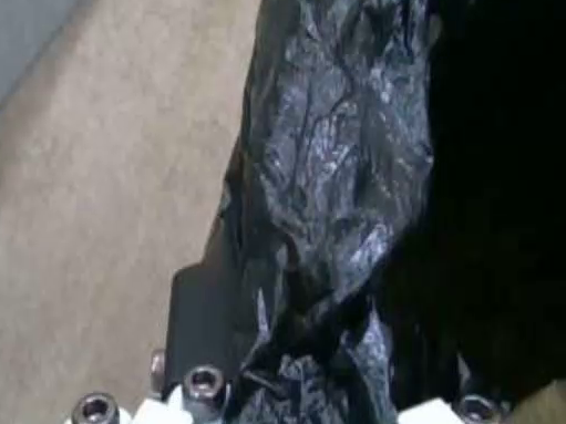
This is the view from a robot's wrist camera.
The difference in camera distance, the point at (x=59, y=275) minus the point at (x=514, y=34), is 11.9 inches.
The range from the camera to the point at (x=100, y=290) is 18.6 inches.
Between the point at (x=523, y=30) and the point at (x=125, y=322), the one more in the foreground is the point at (x=523, y=30).
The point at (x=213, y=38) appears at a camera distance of 24.8 inches.
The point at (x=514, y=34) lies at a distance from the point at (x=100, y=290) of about 15.5 inches.
